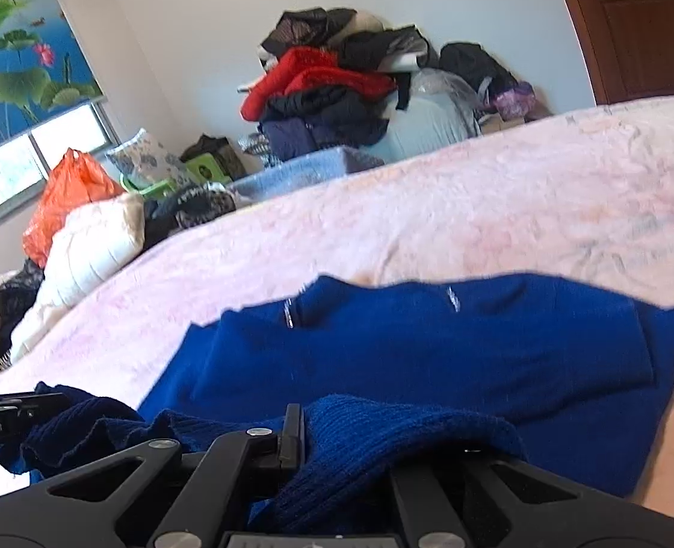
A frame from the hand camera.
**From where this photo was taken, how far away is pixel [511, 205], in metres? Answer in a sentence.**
Pixel [511, 205] sits about 0.46 m away.

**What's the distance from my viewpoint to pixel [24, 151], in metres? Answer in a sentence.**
It's roughly 2.00 m from the lens.

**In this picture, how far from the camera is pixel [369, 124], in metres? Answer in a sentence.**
It's about 1.84 m away.

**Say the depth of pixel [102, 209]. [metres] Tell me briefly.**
Somewhere near 1.03 m.

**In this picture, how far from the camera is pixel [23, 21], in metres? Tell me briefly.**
Maybe 1.91 m.

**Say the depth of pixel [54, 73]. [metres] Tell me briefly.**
2.13 m.

